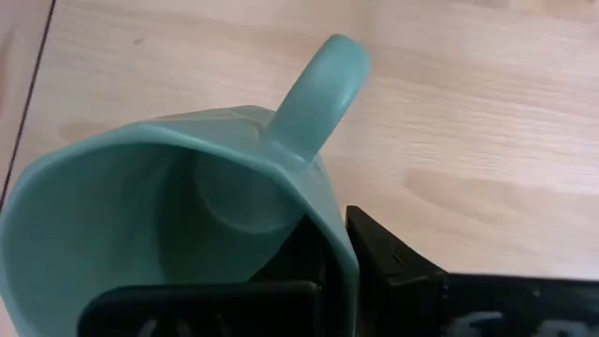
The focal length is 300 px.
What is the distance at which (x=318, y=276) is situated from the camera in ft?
0.197

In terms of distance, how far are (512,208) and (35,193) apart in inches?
9.62

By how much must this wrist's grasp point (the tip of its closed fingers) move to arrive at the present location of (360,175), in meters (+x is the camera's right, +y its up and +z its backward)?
(0.027, 0.015, -0.093)

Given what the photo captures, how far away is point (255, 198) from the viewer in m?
0.136

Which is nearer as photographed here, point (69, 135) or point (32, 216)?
point (32, 216)

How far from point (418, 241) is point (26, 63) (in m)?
0.291

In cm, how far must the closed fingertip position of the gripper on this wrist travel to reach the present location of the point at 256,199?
4.2

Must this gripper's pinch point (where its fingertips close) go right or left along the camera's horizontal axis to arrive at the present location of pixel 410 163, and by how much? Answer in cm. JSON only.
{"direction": "right", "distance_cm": 6.1}

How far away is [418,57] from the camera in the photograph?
212 millimetres

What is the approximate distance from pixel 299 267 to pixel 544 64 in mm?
246

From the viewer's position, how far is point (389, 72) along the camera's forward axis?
21.0cm

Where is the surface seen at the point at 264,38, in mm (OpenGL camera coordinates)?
(-28, 91, -211)

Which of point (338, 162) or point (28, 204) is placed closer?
point (28, 204)

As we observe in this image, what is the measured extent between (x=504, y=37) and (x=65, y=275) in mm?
278

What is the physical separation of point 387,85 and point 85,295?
0.197 metres

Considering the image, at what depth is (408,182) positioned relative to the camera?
20.3cm

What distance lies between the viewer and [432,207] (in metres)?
0.202

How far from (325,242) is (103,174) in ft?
0.237

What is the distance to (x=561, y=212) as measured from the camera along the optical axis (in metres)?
0.203

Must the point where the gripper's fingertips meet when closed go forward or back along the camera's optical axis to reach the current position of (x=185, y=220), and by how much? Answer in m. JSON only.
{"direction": "forward", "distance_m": 0.024}

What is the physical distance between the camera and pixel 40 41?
0.207 metres

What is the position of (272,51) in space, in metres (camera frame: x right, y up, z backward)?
(-0.022, 0.082, -0.210)

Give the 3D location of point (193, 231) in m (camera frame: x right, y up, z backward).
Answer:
(-0.049, -0.027, -0.133)

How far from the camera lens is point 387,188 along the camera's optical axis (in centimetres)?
20.2
